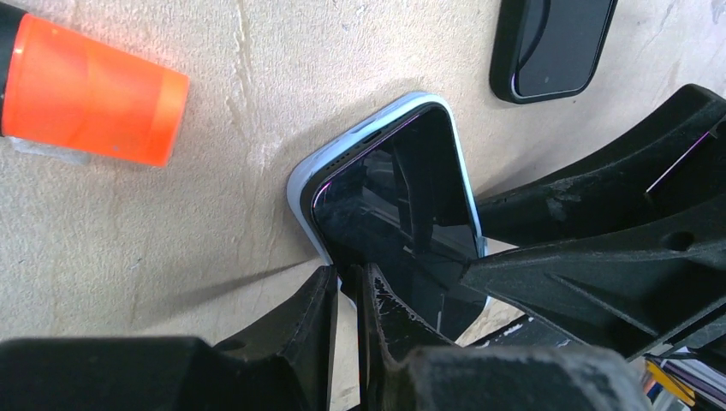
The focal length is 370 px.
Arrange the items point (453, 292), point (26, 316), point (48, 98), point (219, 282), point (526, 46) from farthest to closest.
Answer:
point (453, 292)
point (526, 46)
point (219, 282)
point (26, 316)
point (48, 98)

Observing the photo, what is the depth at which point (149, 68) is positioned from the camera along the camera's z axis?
0.292 ft

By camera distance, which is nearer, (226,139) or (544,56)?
(226,139)

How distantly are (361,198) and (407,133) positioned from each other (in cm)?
3.0

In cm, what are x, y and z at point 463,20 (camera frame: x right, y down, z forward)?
(3.9, -7.8, 15.1)

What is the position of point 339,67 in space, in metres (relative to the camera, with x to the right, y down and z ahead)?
(-0.010, -0.050, 0.129)

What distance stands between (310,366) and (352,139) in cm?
8.2

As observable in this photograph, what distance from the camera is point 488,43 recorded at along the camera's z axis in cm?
16.3

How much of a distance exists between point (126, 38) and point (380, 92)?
0.273ft

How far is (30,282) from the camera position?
104 millimetres

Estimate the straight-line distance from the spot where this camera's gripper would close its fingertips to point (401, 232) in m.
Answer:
0.03

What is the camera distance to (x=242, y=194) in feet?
0.42

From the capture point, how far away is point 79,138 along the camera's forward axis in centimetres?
8.5

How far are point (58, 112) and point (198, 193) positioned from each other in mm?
45

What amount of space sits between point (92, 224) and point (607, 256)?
0.18 meters

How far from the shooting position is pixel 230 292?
0.466 ft

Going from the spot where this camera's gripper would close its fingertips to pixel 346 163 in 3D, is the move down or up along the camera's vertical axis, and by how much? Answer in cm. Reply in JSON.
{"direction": "up", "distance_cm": 4.1}

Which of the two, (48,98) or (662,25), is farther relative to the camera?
(662,25)

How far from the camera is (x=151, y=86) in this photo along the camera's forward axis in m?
0.09

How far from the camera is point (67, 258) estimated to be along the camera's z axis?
4.20 inches

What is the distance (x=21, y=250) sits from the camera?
100mm

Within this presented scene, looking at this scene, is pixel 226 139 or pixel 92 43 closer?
pixel 92 43

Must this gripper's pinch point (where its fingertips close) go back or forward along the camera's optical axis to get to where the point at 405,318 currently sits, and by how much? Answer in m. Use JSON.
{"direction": "back", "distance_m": 0.061}

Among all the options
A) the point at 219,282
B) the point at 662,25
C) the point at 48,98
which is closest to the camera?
the point at 48,98

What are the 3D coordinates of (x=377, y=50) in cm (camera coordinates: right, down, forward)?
(0.3, -5.8, 13.5)

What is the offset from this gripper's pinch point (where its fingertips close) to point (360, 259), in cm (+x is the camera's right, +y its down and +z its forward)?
(0.5, -0.4, 0.2)

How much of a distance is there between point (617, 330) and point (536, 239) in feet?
0.18
